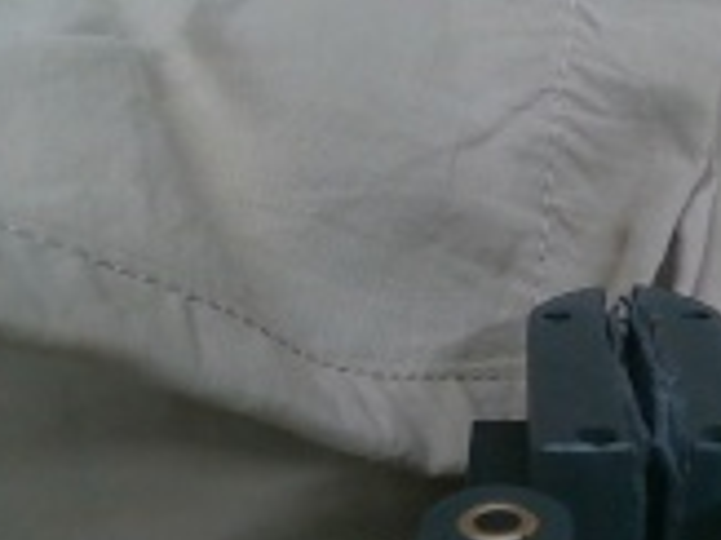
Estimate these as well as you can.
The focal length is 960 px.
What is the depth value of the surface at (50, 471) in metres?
0.141 m
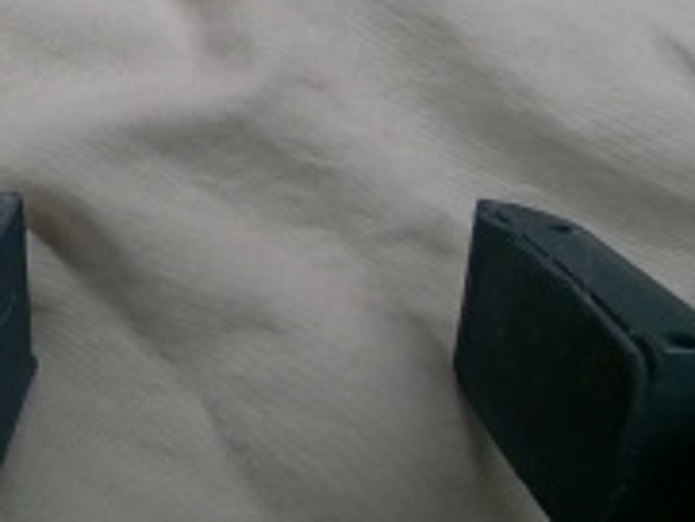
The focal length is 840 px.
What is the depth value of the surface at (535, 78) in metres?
0.166 m
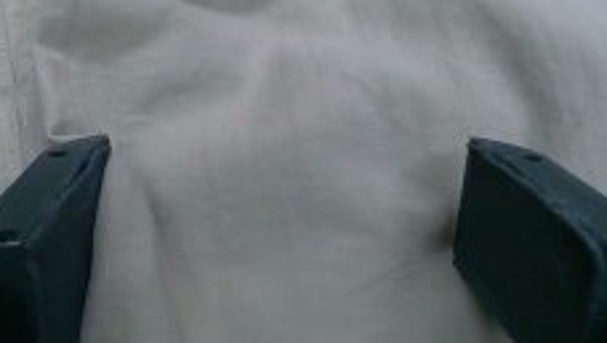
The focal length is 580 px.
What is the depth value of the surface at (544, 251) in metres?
0.080 m
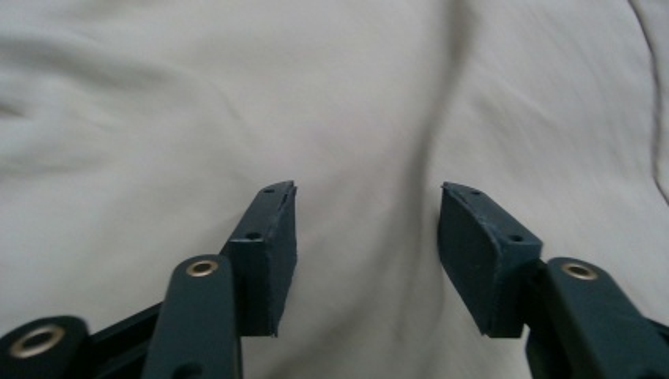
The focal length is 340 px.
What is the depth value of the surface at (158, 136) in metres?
0.150 m
